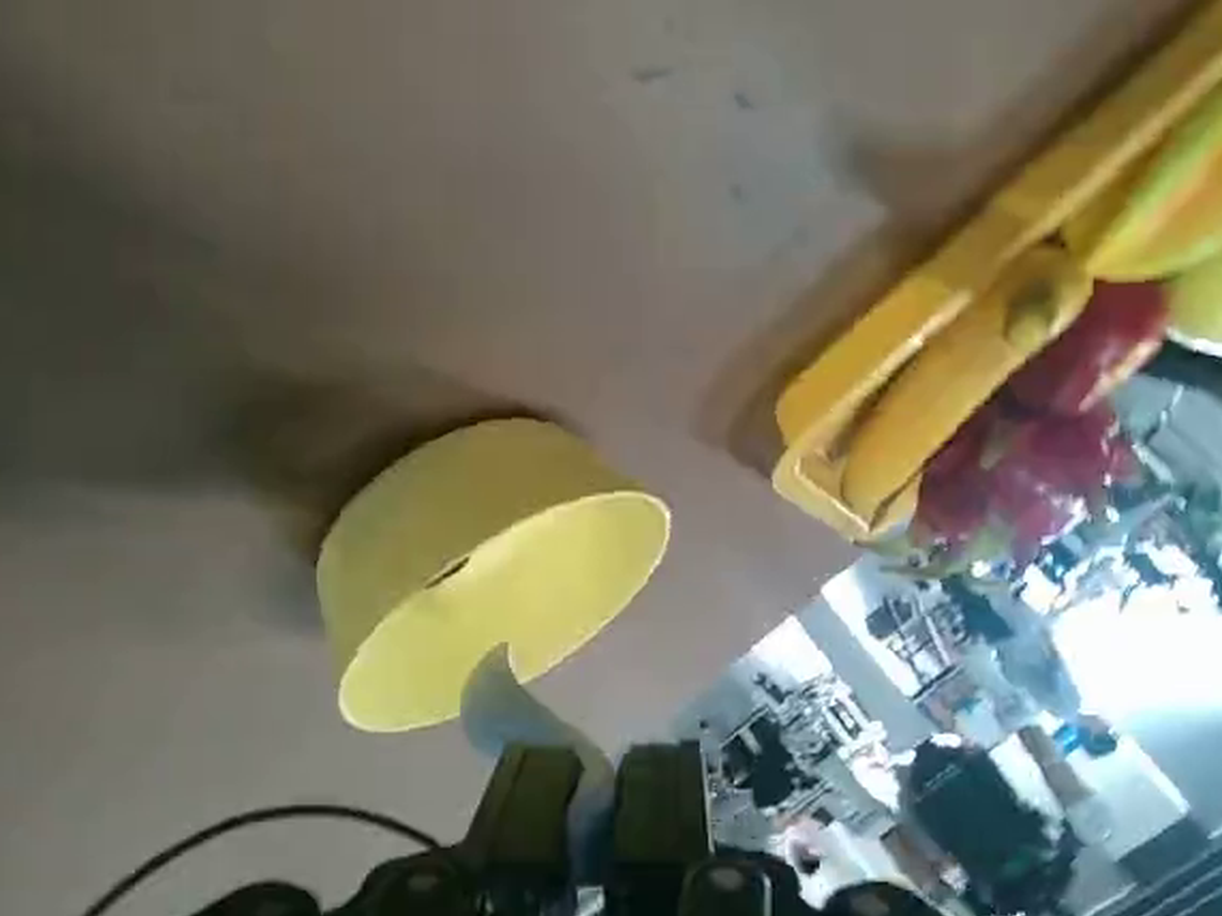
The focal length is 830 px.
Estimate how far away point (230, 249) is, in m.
0.162
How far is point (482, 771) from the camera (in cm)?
55.9
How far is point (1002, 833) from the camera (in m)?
2.013
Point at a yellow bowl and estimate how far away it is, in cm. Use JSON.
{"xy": [499, 568], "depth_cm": 31.9}
